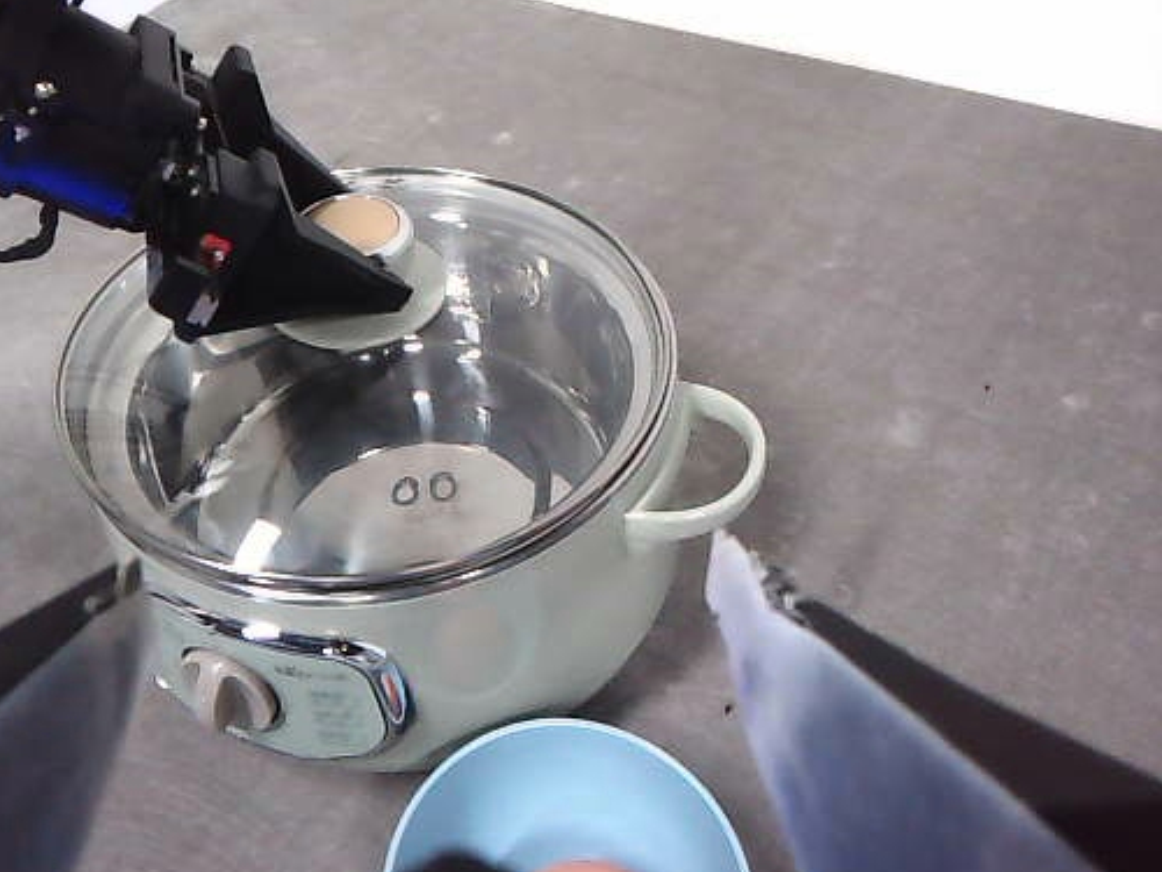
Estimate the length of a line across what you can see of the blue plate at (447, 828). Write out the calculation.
Real size ≈ 11.2 cm
Edges: (415, 793), (742, 852)
Size in the image = sqrt((742 - 415)^2 + (852 - 793)^2) = 332 px
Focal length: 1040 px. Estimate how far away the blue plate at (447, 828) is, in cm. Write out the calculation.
Distance = focal length * real size / size in the image = 1040 * 11.2 / 332 = 35.1 cm
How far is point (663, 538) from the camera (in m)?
0.369
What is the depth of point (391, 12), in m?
0.948
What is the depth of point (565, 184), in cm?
72.1
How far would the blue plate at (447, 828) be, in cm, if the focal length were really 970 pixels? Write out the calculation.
Distance = focal length * real size / size in the image = 970 * 11.2 / 332 = 32.7 cm
